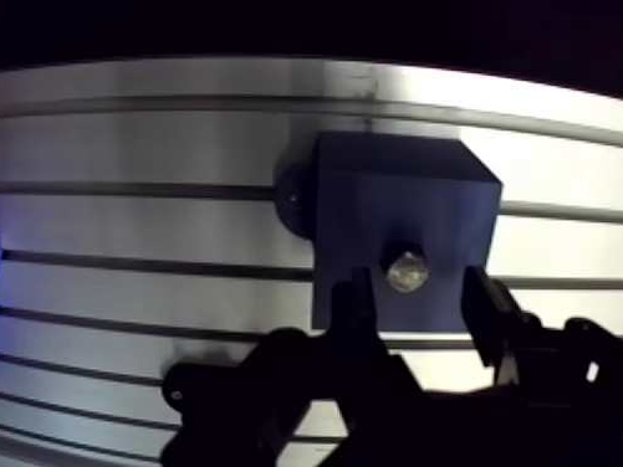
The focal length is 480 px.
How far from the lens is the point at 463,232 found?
7.38 inches

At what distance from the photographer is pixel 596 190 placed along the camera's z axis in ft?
0.817

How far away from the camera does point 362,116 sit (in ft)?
0.787

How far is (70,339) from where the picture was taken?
12.34 inches

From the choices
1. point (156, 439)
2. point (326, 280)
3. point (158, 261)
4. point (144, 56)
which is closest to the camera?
point (326, 280)

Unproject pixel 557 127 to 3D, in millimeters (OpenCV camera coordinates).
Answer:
(140, -61, 241)

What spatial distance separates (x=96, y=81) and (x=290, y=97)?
0.108 metres

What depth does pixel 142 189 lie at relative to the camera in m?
0.267

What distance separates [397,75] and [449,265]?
10.1cm

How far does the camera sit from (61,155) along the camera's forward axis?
0.828 feet

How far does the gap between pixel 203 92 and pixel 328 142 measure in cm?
7.3

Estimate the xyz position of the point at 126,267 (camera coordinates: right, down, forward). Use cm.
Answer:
(-11.8, 2.1, 28.8)

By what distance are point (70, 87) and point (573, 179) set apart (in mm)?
293

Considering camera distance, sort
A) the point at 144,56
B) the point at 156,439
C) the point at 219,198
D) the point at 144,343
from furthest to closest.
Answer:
the point at 156,439, the point at 144,343, the point at 219,198, the point at 144,56

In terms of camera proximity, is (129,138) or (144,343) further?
(144,343)

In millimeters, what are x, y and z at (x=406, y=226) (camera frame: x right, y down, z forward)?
(38, -3, 188)

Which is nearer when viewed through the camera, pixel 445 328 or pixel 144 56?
pixel 445 328

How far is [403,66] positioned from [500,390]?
0.566ft

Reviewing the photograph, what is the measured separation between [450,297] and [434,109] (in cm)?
10.2

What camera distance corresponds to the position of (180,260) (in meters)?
0.280

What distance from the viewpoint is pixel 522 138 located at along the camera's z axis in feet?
0.785

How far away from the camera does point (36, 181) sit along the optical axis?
265 millimetres

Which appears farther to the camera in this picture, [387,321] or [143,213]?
[143,213]
